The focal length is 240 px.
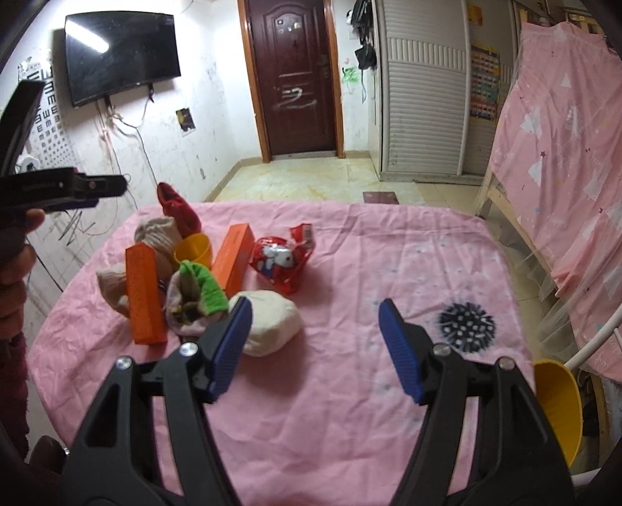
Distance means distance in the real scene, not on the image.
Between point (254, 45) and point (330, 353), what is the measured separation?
2.713 m

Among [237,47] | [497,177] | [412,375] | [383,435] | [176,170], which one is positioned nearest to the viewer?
[412,375]

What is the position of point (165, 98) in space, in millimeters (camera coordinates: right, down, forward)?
(-1037, -1014, 1184)

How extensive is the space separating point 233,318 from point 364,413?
0.104 m

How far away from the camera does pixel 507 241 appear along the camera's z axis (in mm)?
1208

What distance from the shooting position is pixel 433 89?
1.391 m

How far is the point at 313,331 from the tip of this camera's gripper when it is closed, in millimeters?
54

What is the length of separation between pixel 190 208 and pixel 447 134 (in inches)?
80.58

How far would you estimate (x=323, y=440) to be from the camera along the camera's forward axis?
110mm

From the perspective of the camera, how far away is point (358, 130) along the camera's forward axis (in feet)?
7.432

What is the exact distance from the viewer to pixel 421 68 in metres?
1.297

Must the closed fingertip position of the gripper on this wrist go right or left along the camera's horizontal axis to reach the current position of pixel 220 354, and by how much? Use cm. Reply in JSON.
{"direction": "left", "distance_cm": 3.3}

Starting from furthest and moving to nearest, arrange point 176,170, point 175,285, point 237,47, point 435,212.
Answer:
point 237,47
point 176,170
point 435,212
point 175,285

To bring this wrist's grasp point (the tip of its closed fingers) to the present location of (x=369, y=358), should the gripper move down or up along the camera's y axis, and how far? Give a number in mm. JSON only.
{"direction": "down", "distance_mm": 43}

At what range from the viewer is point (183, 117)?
1439 millimetres

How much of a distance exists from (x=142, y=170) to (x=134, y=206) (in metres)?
0.225

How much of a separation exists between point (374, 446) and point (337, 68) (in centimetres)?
251.8

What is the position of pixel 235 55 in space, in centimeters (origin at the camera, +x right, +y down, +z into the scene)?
(-80.1, -191.5, 175.3)

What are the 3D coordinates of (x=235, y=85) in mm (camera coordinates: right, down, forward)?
(-824, -1654, 1973)

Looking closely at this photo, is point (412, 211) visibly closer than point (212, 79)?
Yes

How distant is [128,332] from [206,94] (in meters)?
2.258

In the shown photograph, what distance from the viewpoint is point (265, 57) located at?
1.847 meters

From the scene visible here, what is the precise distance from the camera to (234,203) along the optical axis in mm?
322

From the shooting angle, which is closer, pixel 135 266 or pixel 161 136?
pixel 135 266

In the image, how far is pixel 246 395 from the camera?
0.136m

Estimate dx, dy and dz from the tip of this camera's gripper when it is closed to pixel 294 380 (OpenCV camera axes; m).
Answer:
(-0.015, 0.056, 0.016)

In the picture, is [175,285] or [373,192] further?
[373,192]
